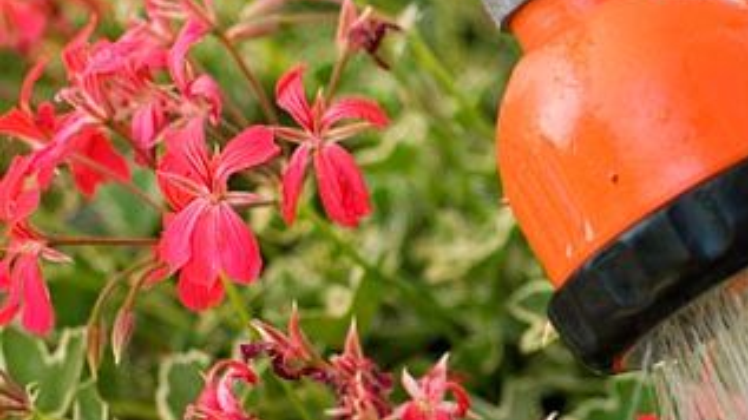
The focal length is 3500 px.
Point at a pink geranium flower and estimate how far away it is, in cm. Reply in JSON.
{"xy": [208, 211], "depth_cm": 60.4}
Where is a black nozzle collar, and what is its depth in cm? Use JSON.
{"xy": [720, 232], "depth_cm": 53.8}
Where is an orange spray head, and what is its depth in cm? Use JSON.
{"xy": [619, 43], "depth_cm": 55.1}
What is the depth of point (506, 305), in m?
0.754
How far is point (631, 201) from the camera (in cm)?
54.4
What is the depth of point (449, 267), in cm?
75.7
